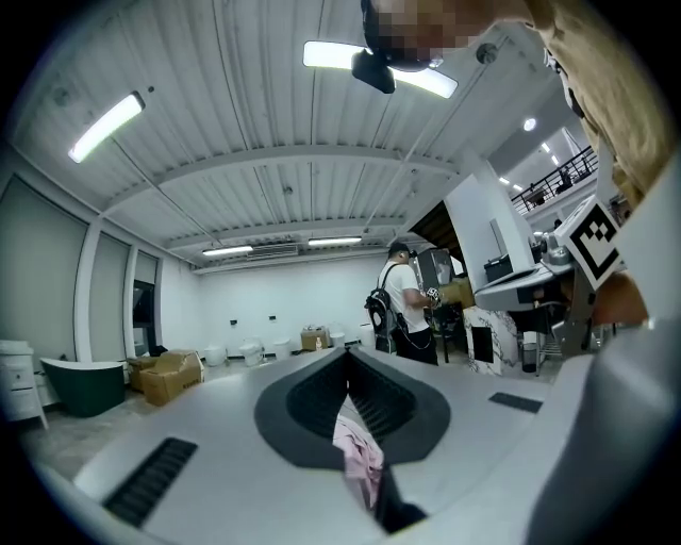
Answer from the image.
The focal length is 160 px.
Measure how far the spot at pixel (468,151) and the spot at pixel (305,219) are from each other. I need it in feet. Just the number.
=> 9.7
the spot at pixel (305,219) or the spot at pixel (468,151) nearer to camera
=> spot at pixel (468,151)
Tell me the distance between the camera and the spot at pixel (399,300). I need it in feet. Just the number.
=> 4.0
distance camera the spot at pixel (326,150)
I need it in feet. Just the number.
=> 4.9
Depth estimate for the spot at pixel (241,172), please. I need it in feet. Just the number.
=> 5.4
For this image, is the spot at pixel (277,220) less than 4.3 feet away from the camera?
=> No
